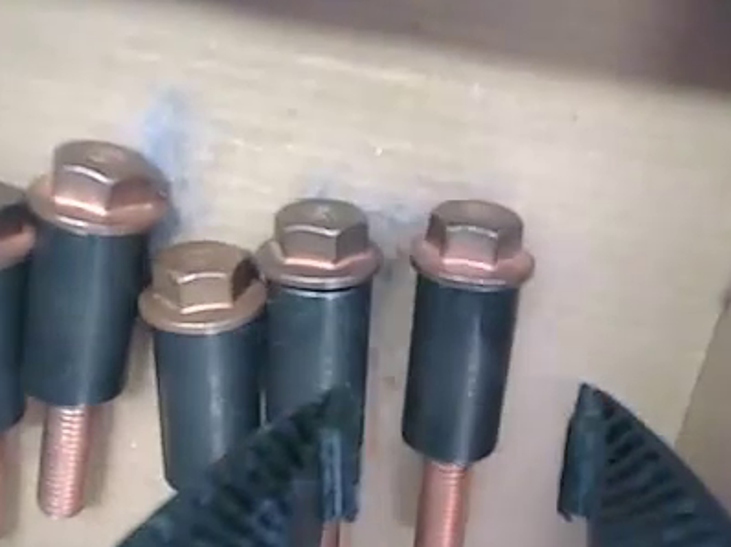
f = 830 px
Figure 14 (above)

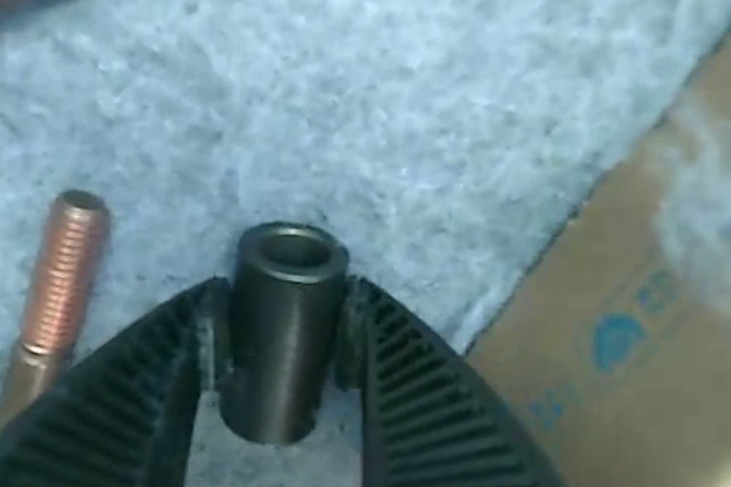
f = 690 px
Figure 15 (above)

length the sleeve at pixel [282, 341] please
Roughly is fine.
Judging from the image, the sleeve at pixel [282, 341] is about 4 cm long.
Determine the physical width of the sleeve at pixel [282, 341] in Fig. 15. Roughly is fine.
The real-world width of the sleeve at pixel [282, 341] in Fig. 15 is close to 2 cm.
